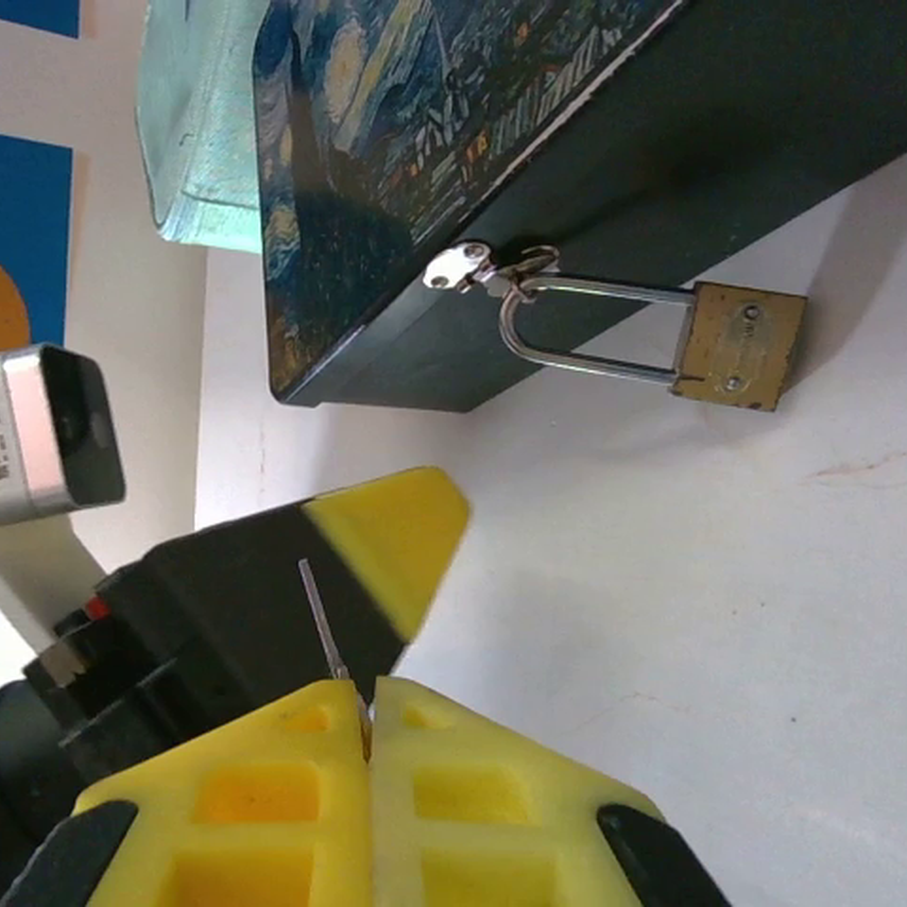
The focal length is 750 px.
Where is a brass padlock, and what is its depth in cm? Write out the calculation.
Location: (741, 331)
Edge pixels: (426, 285), (791, 356)
Size in the image = sqrt((791 - 426)^2 + (356 - 285)^2) = 372 px
Actual size: about 9.2 cm
Distance = focal length * actual size / size in the image = 750 * 9.2 / 372 = 18.5 cm
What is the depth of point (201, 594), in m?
0.148
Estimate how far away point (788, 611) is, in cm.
18.6
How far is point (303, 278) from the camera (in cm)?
26.6
